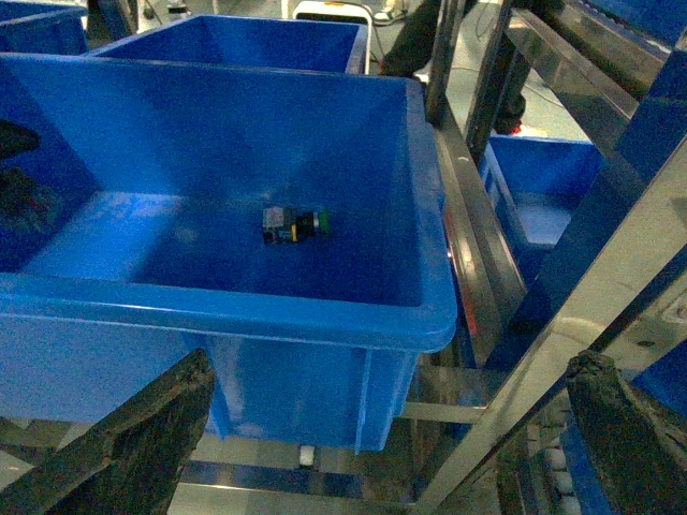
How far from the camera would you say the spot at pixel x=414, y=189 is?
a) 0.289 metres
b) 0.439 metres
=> a
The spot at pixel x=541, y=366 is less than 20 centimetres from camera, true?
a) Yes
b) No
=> b
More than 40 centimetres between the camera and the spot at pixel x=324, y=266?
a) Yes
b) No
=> a
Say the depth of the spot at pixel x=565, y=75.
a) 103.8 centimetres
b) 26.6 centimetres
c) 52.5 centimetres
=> c
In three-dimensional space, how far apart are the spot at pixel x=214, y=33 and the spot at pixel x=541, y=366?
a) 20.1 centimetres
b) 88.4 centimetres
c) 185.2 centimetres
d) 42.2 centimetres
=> b
